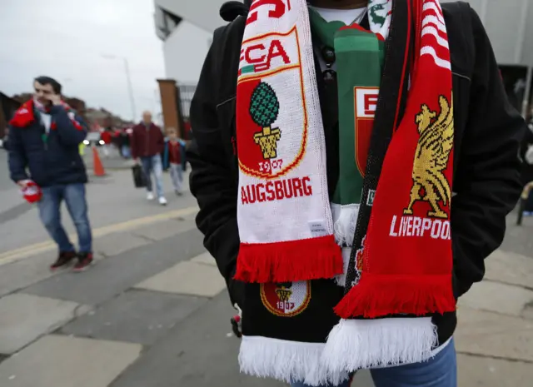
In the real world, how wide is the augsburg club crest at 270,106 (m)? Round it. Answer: Just about 0.15 m.
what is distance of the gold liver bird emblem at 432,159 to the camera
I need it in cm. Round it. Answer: I'd estimate 99 cm.
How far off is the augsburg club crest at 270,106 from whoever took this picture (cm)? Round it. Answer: The depth is 105 cm.
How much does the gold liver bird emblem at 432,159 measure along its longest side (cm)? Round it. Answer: Looks like 24 cm.
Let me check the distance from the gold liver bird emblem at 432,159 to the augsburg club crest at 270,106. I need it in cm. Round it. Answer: Just about 35 cm.
